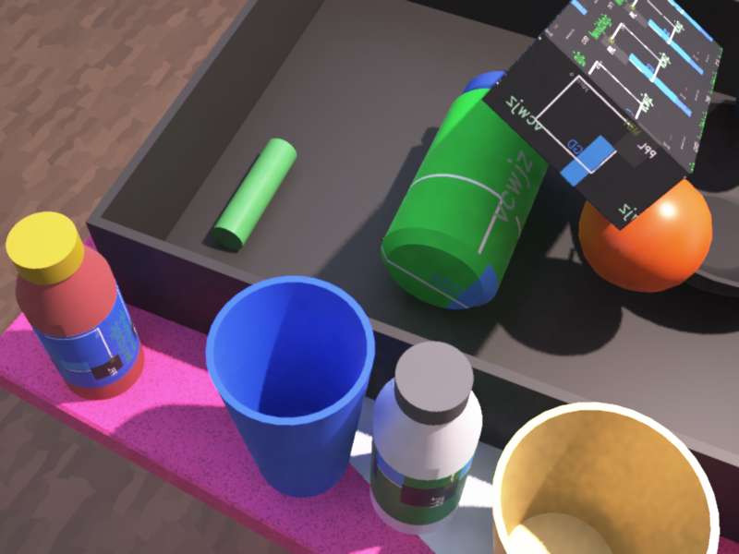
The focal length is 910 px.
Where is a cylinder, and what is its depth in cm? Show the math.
Location: (254, 194)
Opposite edges: (223, 245), (286, 141)
Span in pixels = √((286 − 223)² + (245 − 141)²) = 122 px
Physical span ≈ 7.5 cm
Distance = focal length × physical span ÷ span in pixels = 910 × 7.5 ÷ 122 = 55.9 cm
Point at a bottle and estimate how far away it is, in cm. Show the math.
Location: (424, 439)
Opposite edges: (372, 435), (477, 441)
Span in pixels = √((477 − 372)² + (441 − 435)²) = 105 px
Physical span ≈ 4.3 cm
Distance = focal length × physical span ÷ span in pixels = 910 × 4.3 ÷ 105 = 37.3 cm
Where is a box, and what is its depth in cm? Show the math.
Location: (613, 100)
Opposite edges: (549, 24), (694, 161)
Span in pixels = √((694 − 549)² + (161 − 24)²) = 199 px
Physical span ≈ 8.1 cm
Distance = focal length × physical span ÷ span in pixels = 910 × 8.1 ÷ 199 = 37.0 cm
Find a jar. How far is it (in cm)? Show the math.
Location: (464, 206)
Opposite edges: (421, 165), (525, 217)
Span in pixels = √((525 − 421)² + (217 − 165)²) = 116 px
Physical span ≈ 6.3 cm
Distance = focal length × physical span ÷ span in pixels = 910 × 6.3 ÷ 116 = 49.4 cm
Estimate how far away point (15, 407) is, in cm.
114.5
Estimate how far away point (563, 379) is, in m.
0.49
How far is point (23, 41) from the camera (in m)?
1.50
